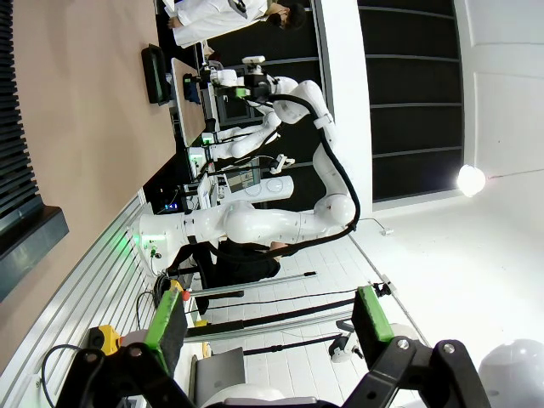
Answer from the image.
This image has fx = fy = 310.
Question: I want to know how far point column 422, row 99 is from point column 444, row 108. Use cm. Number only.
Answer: 56.8

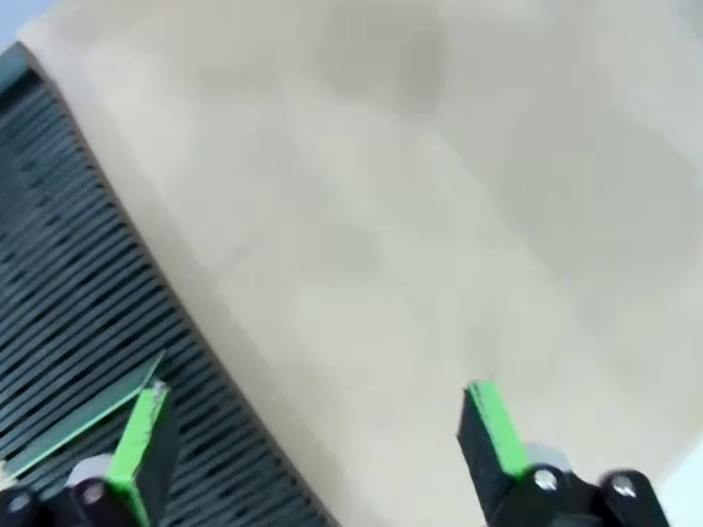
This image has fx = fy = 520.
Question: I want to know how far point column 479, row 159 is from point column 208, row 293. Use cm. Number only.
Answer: 20.1

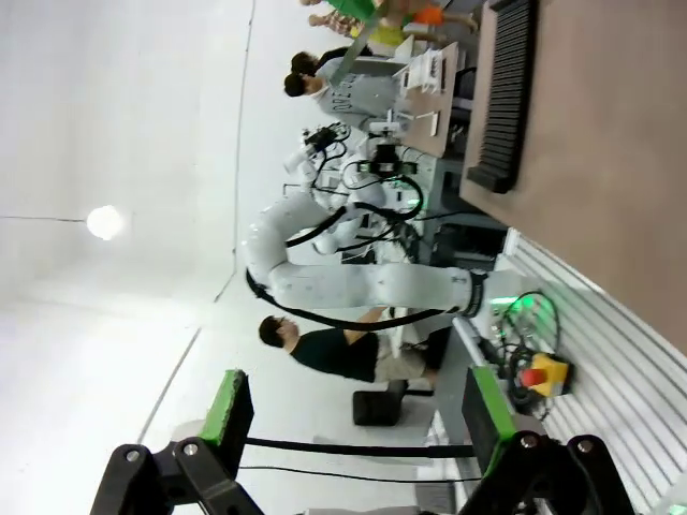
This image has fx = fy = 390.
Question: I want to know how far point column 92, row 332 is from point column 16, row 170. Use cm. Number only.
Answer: 272.5

